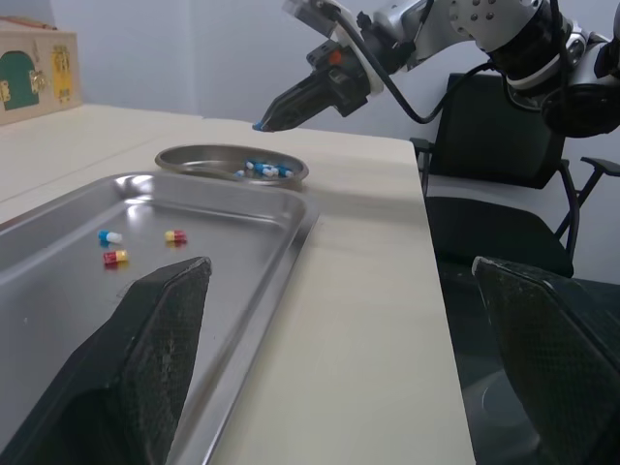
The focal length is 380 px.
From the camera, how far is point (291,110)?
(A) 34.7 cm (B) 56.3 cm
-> A
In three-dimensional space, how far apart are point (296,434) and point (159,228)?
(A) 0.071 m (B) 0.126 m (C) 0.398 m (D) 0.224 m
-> D
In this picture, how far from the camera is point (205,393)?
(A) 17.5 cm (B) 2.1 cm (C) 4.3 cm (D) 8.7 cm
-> A
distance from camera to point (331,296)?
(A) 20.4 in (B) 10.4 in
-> B
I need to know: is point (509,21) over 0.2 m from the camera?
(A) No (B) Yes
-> B
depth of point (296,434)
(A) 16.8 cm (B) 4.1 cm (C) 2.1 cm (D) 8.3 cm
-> A
